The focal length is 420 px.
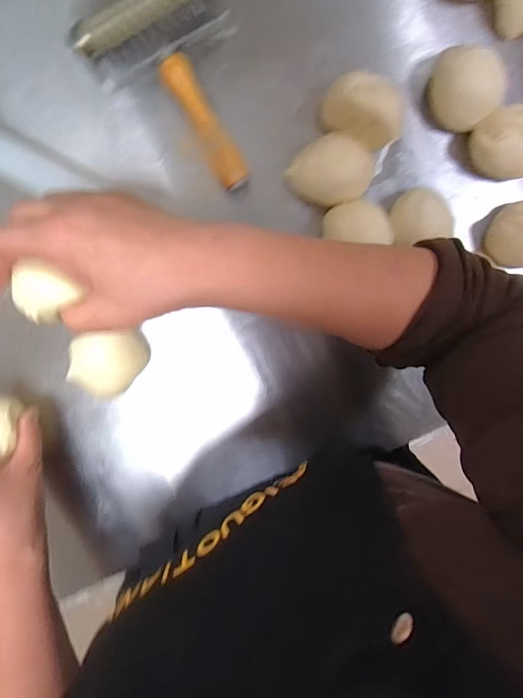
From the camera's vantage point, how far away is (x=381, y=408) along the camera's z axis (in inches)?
17.21

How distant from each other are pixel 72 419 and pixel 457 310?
0.360 meters

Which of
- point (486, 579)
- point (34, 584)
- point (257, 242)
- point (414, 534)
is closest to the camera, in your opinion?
point (486, 579)

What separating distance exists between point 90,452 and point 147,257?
267 mm

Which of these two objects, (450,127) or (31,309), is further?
(450,127)

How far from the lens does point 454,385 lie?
0.268 m

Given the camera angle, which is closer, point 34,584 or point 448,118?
point 34,584

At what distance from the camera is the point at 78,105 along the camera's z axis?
0.379 metres

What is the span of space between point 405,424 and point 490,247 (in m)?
0.192

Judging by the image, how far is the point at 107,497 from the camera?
43.4cm

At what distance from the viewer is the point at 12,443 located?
1.201ft

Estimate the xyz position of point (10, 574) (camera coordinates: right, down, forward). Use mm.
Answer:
(-191, 171, 337)

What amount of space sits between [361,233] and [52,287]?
25.3 cm

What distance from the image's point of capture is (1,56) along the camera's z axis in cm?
37.0

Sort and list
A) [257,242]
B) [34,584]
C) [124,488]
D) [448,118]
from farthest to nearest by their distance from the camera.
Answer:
1. [124,488]
2. [448,118]
3. [34,584]
4. [257,242]

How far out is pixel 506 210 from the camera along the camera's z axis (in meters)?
0.399

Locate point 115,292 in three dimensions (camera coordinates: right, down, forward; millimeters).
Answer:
(-81, -32, 236)

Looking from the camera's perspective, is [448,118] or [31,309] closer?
[31,309]

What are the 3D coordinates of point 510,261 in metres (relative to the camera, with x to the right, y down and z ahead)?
(0.237, -0.084, 0.394)

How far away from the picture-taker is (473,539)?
0.197 metres

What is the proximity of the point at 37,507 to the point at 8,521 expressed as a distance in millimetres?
25

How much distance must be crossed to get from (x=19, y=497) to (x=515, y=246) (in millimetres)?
480

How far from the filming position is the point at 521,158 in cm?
37.4
